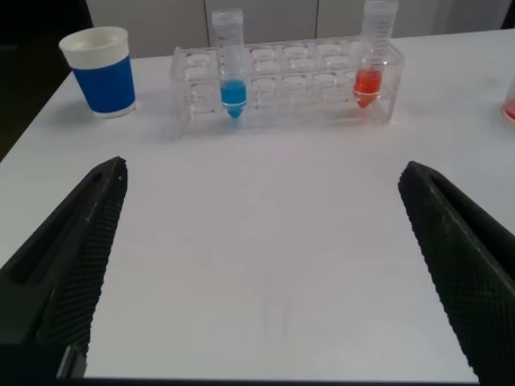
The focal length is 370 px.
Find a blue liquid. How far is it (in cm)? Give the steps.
Location: (233, 96)
Endpoints: (233, 80), (233, 117)
Span in the image = 117 - 80 = 37 px
Physical span ~ 4.0 cm
Depth = focal length * physical span / span in the image = 370 * 4.0 / 37 = 40.0 cm
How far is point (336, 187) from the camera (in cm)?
33.3
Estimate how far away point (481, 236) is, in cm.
8.5
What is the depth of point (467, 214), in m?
0.09
